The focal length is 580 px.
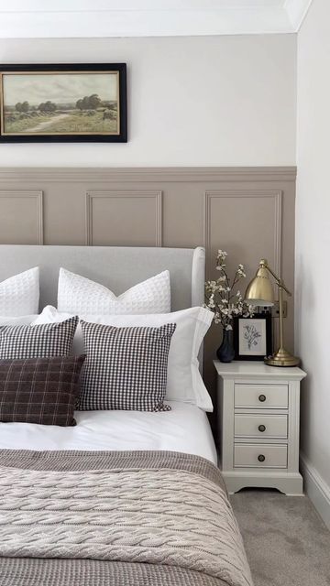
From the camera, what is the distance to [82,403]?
8.35 ft

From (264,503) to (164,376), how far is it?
93 centimetres

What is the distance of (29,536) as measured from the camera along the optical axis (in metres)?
1.30

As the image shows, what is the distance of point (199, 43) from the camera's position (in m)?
3.42

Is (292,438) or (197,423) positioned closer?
(197,423)

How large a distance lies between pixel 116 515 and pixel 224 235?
2.29 metres

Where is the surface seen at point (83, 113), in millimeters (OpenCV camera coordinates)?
(-483, -1073, 3436)

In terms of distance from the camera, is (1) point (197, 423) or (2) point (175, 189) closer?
(1) point (197, 423)

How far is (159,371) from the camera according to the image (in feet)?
8.44

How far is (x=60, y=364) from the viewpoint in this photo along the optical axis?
242 centimetres

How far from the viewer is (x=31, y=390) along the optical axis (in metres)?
2.36

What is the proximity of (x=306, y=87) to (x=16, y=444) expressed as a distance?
240 centimetres

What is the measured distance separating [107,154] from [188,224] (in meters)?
0.64

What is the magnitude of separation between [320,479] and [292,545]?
1.55ft

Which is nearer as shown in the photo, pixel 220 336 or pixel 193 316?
pixel 193 316

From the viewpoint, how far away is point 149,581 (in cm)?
118

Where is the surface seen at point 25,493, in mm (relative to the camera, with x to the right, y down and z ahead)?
(-369, 529, 1522)

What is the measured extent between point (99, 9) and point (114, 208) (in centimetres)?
114

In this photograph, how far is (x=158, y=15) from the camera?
3352mm

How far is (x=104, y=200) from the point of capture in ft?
11.4

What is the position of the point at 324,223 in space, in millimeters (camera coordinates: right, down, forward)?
(778, -338, 2820)
